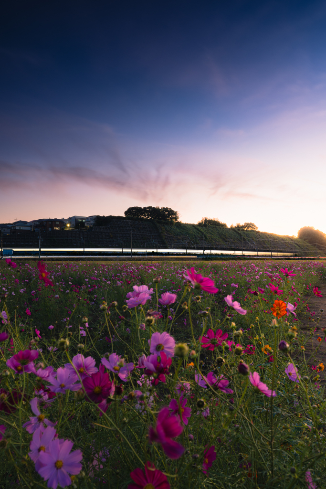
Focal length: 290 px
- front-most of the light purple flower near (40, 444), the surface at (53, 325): the light purple flower near (40, 444)
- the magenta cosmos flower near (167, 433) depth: 16.6 inches
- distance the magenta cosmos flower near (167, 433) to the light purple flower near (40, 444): 7.5 inches
